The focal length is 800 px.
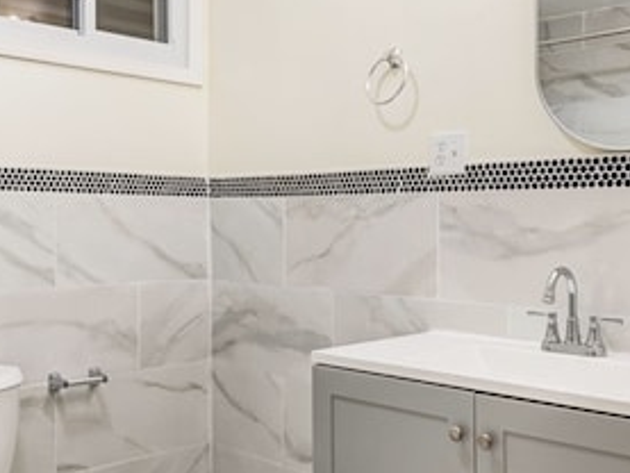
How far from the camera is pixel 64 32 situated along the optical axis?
2.59 metres

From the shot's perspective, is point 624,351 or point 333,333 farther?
point 333,333

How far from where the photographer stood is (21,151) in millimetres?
2445

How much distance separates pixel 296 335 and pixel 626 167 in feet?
3.89

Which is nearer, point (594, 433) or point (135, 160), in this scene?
point (594, 433)

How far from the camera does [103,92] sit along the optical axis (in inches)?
105

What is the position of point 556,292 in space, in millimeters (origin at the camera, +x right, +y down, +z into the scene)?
(597, 139, 2023)

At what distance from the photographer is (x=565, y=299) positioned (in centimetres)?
203

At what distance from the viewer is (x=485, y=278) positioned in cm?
217

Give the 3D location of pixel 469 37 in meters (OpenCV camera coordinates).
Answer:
(0.42, -0.55, 2.22)

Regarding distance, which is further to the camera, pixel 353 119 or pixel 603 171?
pixel 353 119

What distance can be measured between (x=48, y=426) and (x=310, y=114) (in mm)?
1302

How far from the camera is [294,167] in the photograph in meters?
2.66

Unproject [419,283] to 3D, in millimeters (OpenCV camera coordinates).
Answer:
(298, 134, 2319)

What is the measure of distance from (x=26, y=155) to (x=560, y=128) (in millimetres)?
1573

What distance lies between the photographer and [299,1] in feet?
8.72

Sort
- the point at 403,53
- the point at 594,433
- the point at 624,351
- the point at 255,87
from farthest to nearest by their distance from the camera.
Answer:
the point at 255,87 > the point at 403,53 > the point at 624,351 > the point at 594,433

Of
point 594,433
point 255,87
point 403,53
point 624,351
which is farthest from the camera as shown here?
point 255,87

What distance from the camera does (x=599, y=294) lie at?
1.96m

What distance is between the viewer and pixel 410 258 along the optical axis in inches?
92.3

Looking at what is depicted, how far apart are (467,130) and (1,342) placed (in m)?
1.51

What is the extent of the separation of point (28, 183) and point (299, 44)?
38.8 inches

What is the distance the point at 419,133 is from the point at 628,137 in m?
0.61
